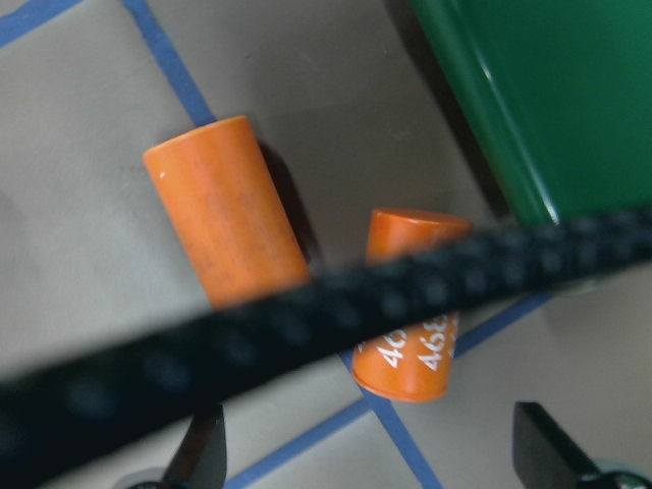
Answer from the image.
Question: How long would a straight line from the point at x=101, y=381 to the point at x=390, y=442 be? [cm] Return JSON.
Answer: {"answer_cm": 17.7}

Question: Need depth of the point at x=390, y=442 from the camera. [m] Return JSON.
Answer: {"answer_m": 0.270}

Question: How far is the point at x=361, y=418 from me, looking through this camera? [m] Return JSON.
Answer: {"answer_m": 0.264}

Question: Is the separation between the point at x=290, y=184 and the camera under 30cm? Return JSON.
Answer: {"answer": true}

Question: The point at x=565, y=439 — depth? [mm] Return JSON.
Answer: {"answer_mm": 120}

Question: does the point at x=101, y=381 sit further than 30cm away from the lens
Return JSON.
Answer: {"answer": false}

